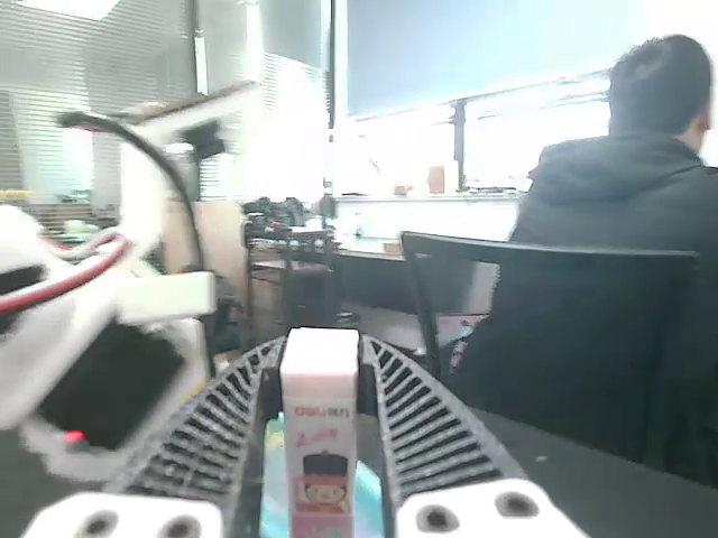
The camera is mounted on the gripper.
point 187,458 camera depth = 8.6 centimetres
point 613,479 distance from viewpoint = 40.2 centimetres
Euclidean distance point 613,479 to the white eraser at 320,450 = 37.2 centimetres
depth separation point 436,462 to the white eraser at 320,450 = 3.8 centimetres
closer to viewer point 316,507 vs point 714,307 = point 316,507
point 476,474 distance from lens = 8.2 centimetres
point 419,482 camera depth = 8.2 centimetres
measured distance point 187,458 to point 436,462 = 4.2 centimetres
